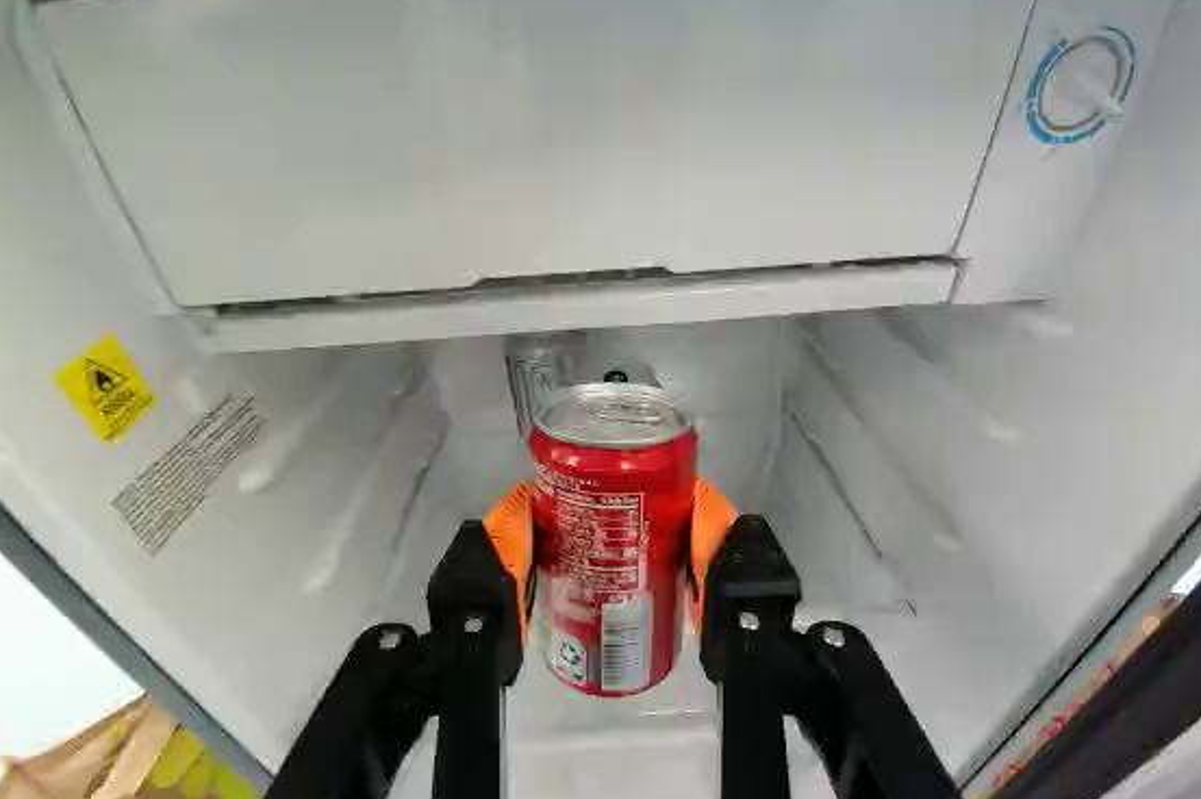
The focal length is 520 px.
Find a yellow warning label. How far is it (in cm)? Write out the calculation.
Position in the image: (105, 387)
Endpoints: (80, 353), (133, 424)
Size in the image = sqrt((133 - 80)^2 + (424 - 353)^2) = 89 px
Real size ≈ 3.1 cm
Depth = focal length * real size / size in the image = 520 * 3.1 / 89 = 18.1 cm
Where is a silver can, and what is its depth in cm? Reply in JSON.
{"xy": [537, 374], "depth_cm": 43.1}
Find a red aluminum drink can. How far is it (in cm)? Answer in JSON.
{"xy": [613, 552], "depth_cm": 16.9}
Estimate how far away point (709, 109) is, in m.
0.181
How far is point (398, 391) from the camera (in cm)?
45.6
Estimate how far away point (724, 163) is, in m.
0.193
